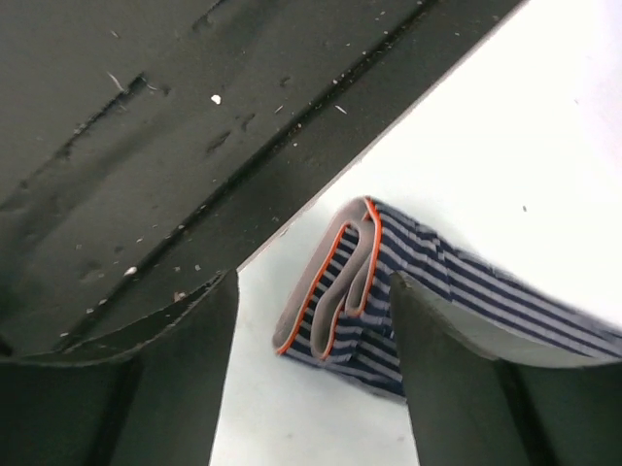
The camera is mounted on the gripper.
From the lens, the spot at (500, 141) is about 20 cm away.
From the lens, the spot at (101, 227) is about 18 cm away.
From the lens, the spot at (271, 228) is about 20 cm away.
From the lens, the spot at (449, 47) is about 19 cm away.
